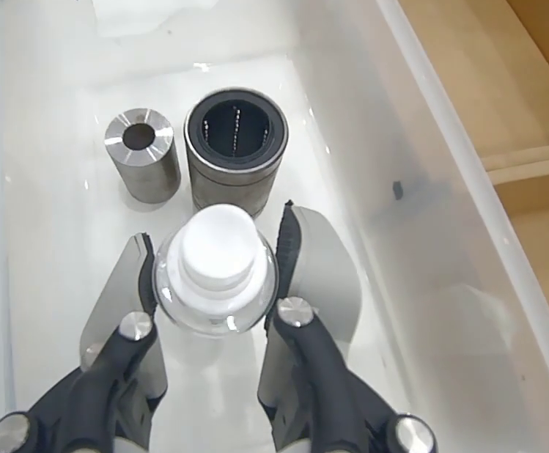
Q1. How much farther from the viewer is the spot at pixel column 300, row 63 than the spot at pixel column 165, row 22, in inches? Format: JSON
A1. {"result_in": 2.0}

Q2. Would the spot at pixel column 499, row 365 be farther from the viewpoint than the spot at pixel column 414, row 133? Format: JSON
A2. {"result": false}

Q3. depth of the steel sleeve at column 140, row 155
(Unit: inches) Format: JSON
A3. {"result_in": 7.2}

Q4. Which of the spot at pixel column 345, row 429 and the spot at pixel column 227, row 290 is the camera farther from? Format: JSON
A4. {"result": "spot at pixel column 227, row 290"}

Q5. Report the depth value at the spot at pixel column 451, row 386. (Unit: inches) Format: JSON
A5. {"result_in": 7.0}

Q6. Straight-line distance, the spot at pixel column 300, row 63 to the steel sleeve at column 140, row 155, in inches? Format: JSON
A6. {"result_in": 6.2}

